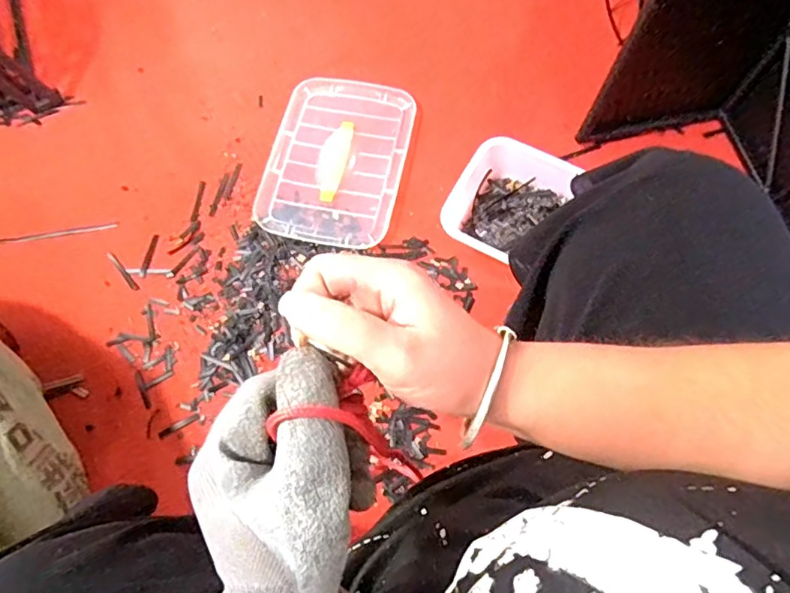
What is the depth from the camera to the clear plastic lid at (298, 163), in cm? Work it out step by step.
Edges: (356, 81), (316, 244)
Physical size across the line of sight ≈ 31.4 cm
Size in pixels = sqrt((356 - 316)^2 + (244 - 81)^2) = 168 px
Focal length ≈ 560 px
Depth = focal length * physical size / size in pixels = 560 * 31.4 / 168 = 104.7 cm
